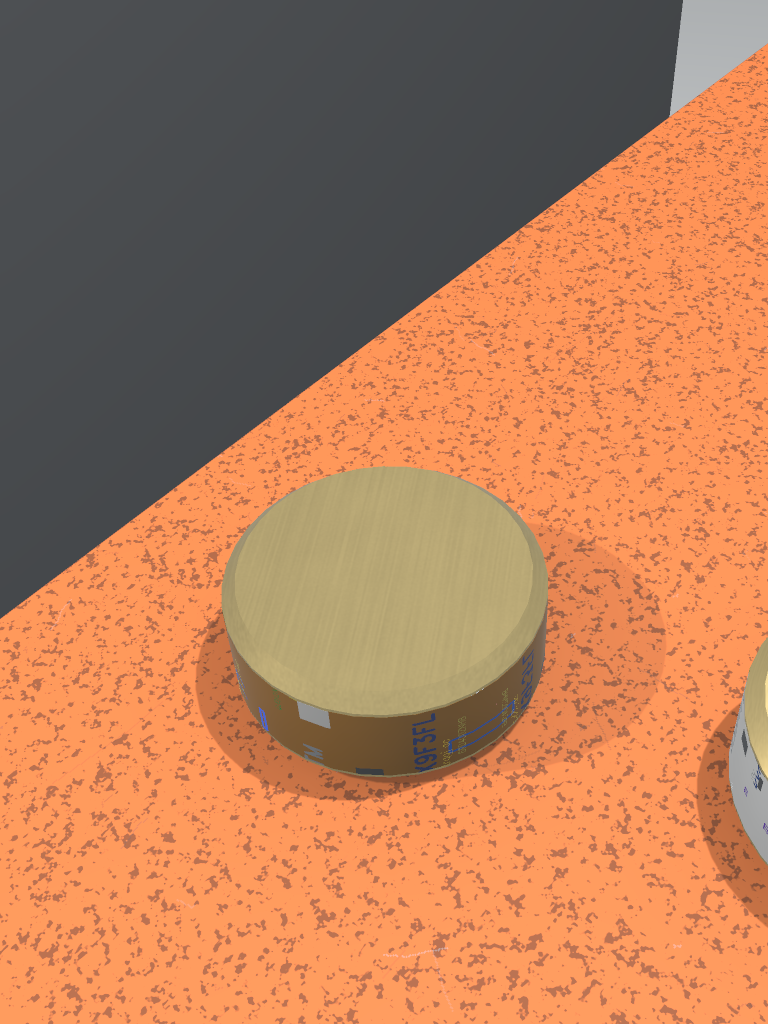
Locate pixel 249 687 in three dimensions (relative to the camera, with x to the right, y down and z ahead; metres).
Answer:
(-0.034, 0.045, 0.326)

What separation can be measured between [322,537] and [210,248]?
45.2cm

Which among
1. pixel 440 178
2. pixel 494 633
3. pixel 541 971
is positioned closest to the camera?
pixel 541 971

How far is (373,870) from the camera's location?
0.309 m

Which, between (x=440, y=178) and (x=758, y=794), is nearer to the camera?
(x=758, y=794)

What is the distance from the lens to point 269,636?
0.317 meters

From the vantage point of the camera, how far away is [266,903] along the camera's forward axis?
305 mm

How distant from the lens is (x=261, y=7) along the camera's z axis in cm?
69.7

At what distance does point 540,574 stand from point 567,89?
0.733 metres

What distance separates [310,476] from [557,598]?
9.1cm

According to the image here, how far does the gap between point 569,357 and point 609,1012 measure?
0.228 m

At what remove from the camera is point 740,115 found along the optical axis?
546 mm

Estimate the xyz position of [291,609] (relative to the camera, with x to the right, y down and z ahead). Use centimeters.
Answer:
(-2.3, 2.5, 32.2)

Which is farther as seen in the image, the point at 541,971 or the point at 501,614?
the point at 501,614

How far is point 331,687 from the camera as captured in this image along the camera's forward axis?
1.001 feet

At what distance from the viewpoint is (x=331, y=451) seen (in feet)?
1.356

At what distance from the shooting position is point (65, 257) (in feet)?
2.204

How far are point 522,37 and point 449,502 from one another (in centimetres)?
64.7

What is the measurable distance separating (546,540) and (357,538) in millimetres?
70

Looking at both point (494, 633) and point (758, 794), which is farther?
point (494, 633)

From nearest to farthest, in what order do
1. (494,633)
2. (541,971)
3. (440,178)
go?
(541,971) < (494,633) < (440,178)

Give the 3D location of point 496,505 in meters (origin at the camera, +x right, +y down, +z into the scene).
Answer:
(0.030, -0.002, 0.344)

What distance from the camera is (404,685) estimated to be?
0.304 m
